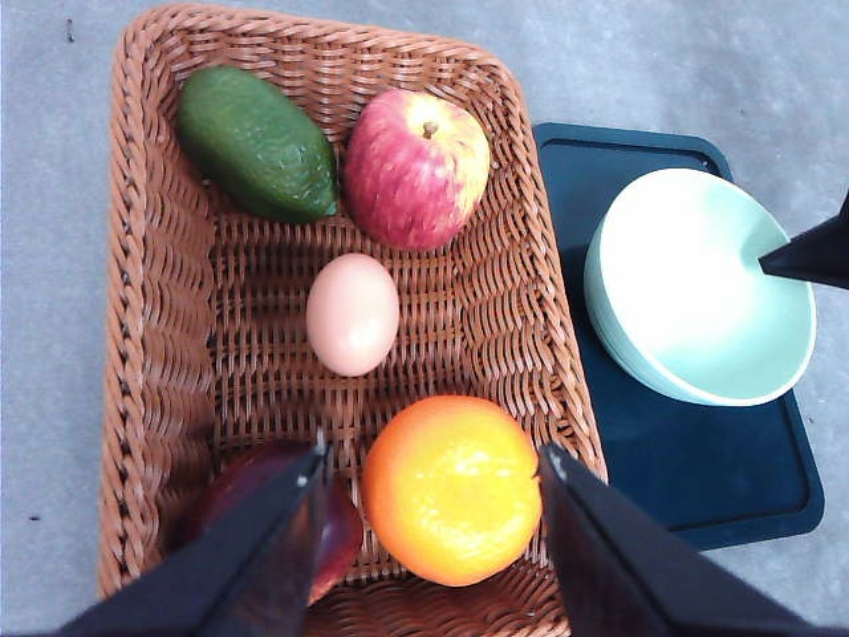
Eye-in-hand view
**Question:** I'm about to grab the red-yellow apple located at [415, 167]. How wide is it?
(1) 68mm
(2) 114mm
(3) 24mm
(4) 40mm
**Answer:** (1) 68mm

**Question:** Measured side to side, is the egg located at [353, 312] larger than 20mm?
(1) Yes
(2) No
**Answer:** (1) Yes

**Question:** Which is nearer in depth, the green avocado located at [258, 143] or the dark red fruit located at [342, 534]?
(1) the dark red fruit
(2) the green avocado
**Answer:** (1) the dark red fruit

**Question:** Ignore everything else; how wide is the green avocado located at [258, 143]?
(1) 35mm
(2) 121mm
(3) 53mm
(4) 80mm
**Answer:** (3) 53mm

